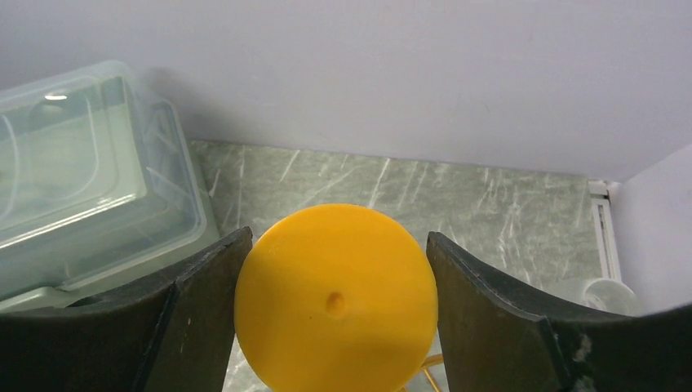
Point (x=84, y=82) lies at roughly 0.39 m from the camera.
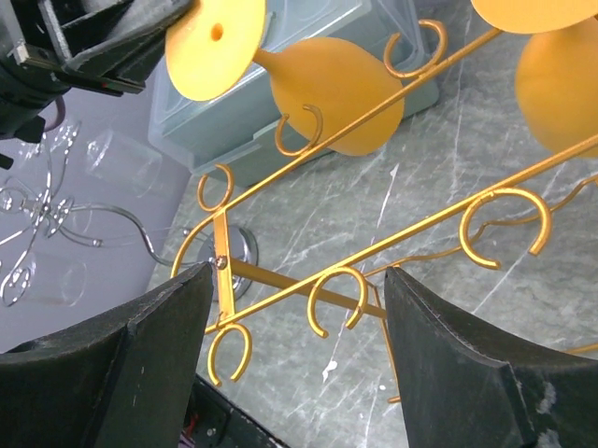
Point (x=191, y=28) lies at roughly 0.22 m from the camera.
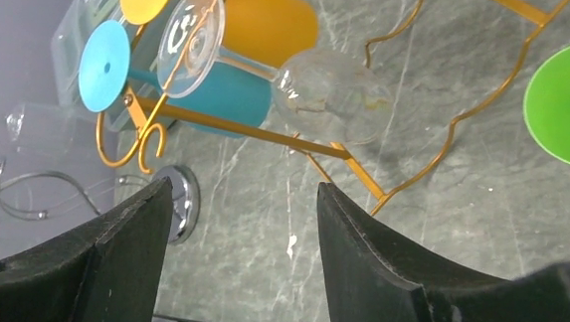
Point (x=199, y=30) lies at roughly 0.24 m from the camera.
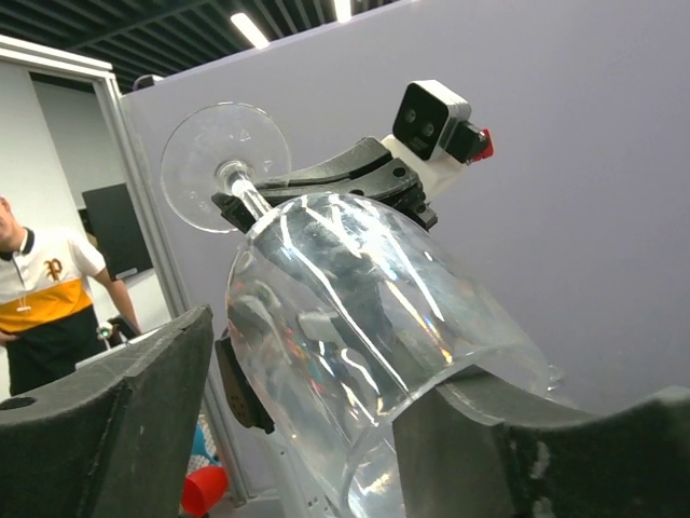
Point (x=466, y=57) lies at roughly 0.79 m from the camera.
